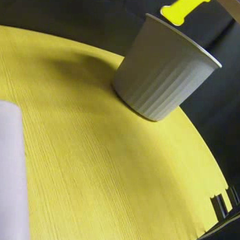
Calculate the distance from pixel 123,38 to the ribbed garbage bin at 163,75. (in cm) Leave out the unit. 37.4
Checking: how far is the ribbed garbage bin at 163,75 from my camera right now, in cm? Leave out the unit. 48.3
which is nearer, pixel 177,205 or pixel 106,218 pixel 106,218
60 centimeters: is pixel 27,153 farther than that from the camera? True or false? false
